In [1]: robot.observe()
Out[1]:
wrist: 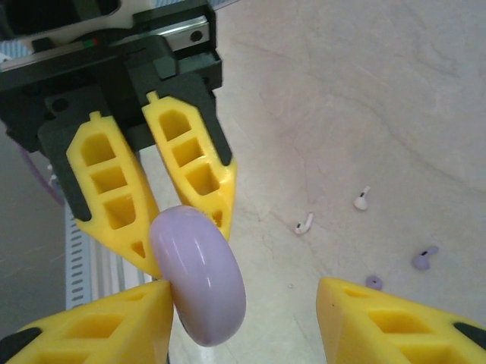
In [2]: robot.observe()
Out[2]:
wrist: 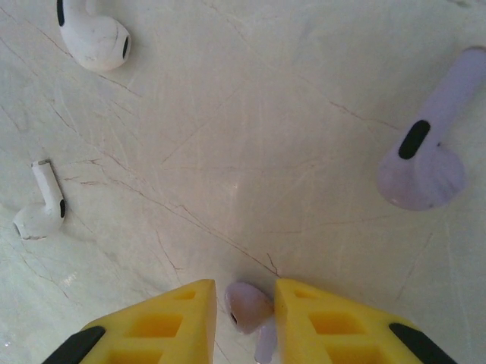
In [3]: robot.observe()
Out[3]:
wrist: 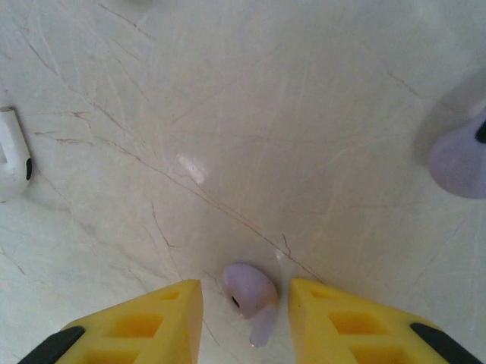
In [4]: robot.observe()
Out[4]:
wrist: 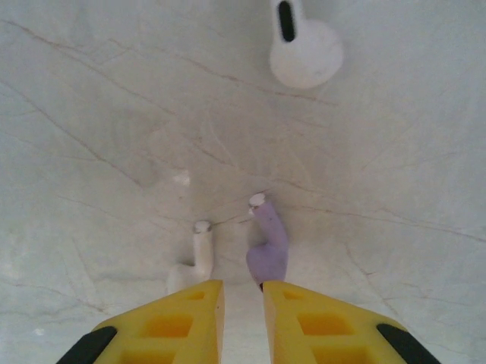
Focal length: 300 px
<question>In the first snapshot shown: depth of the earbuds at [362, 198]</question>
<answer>about 35.5 cm</answer>
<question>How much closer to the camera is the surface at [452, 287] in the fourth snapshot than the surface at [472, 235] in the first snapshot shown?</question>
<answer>21.7 cm</answer>
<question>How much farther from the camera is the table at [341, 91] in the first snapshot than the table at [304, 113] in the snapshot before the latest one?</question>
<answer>35.9 cm</answer>
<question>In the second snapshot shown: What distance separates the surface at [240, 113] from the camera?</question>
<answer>about 8.1 cm</answer>
